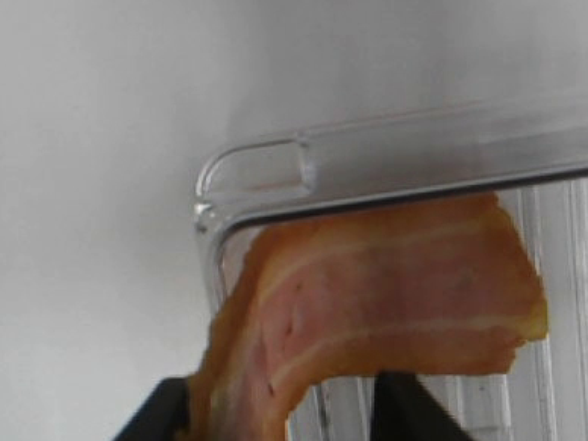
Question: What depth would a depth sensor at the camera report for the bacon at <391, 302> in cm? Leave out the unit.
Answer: 17.6

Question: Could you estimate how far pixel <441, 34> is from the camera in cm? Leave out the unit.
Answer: 17.3

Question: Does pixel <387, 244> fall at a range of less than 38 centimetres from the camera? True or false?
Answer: True.

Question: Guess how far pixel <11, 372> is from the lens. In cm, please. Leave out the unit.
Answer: 18.4

